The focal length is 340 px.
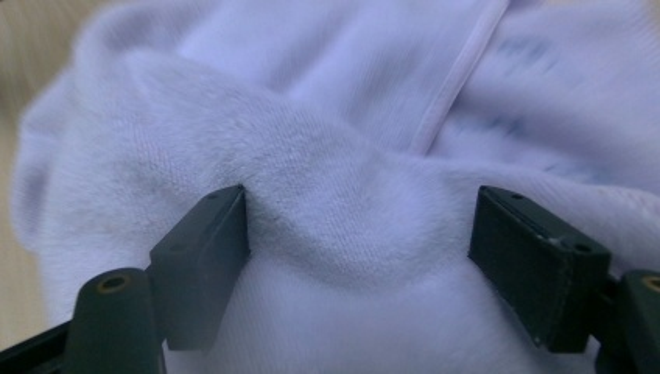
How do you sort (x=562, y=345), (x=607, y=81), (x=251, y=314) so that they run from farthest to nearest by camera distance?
(x=607, y=81), (x=251, y=314), (x=562, y=345)

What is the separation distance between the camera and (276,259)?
5.21 inches

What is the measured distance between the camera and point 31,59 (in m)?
0.263

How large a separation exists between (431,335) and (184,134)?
119mm

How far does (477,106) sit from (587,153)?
0.053 m

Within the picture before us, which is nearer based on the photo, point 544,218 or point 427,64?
point 544,218

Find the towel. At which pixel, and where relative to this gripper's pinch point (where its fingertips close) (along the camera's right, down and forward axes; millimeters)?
(335, 156), offset (-6, -19, 23)

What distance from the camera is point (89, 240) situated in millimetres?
131

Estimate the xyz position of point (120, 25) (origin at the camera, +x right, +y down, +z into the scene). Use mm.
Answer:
(-115, -89, 185)

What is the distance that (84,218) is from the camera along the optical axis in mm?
134

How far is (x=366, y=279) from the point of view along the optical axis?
0.399 ft

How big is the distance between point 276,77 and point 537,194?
0.133 metres

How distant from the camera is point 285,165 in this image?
129 millimetres

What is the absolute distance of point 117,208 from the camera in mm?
133

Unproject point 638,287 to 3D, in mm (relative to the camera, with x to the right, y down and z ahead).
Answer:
(62, 20, 68)

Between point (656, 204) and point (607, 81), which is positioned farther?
point (607, 81)

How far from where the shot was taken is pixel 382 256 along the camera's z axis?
0.122m
